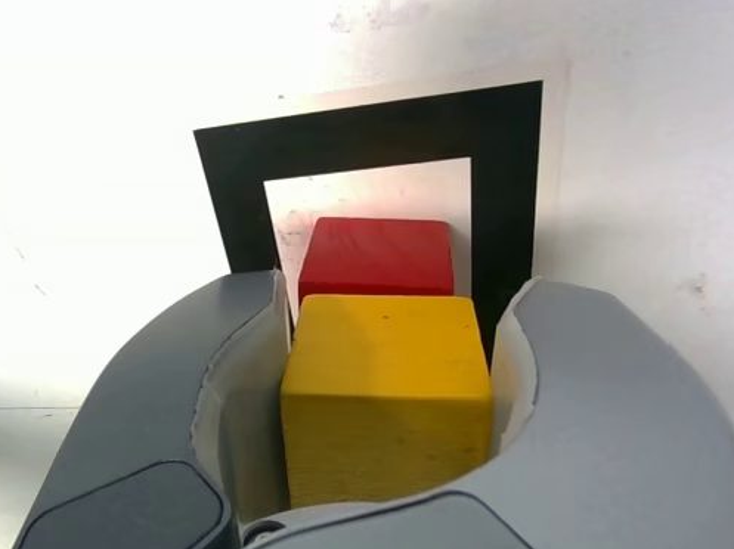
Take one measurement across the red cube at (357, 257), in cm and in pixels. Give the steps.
Actual size ≈ 4.1 cm
Opposite edges: (304, 261), (451, 252)
Size in the image = sqrt((451 - 304)^2 + (261 - 252)^2) = 147 px
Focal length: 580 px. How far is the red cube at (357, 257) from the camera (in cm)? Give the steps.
Distance = focal length * actual size / size in the image = 580 * 4.1 / 147 = 16.2 cm
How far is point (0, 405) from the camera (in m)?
0.261
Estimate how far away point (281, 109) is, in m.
0.164
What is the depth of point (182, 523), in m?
0.068
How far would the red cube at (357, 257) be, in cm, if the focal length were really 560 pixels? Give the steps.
Distance = focal length * actual size / size in the image = 560 * 4.1 / 147 = 15.6 cm
